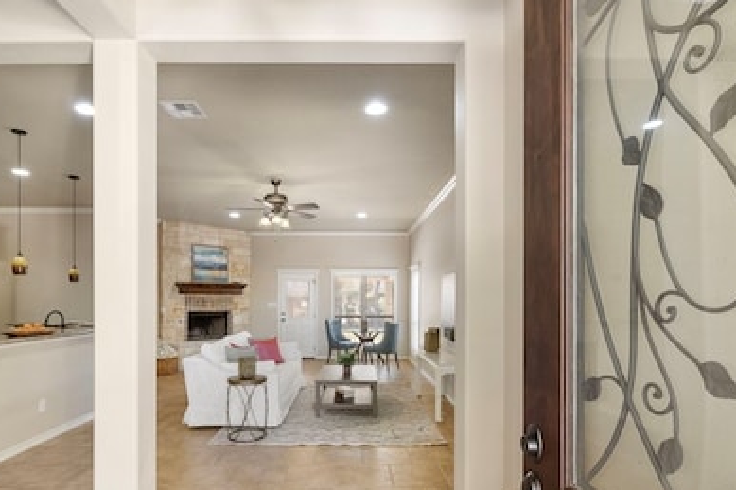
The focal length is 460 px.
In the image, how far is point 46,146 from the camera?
4.61 meters

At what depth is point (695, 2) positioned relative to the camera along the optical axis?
0.72m

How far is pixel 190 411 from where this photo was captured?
4477 millimetres

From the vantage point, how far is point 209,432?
436 centimetres

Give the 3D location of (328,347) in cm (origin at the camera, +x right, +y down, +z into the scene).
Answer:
(-85, 223, 954)

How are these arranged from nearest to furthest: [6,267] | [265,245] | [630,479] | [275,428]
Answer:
[630,479]
[275,428]
[6,267]
[265,245]

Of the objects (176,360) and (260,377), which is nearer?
(260,377)

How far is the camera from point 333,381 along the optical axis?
4.84 meters

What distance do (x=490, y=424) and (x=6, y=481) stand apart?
347 cm

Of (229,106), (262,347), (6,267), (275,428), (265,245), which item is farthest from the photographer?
(265,245)

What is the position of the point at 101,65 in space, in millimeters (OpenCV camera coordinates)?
(-1149, -753, 2068)

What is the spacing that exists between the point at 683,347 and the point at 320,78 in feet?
9.60

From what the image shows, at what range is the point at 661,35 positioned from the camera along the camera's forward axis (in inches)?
30.4

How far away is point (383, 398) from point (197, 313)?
183 inches

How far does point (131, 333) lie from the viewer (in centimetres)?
193

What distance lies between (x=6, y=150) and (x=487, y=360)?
5.21 m

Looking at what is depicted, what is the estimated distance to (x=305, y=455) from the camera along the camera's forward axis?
145 inches

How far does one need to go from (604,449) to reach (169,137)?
172 inches

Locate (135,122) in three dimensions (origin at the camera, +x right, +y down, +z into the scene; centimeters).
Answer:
(-100, -51, 204)

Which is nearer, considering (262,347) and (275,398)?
(275,398)

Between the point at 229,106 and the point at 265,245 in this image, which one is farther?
the point at 265,245

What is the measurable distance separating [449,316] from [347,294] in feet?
12.0

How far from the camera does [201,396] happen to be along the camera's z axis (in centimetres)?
446
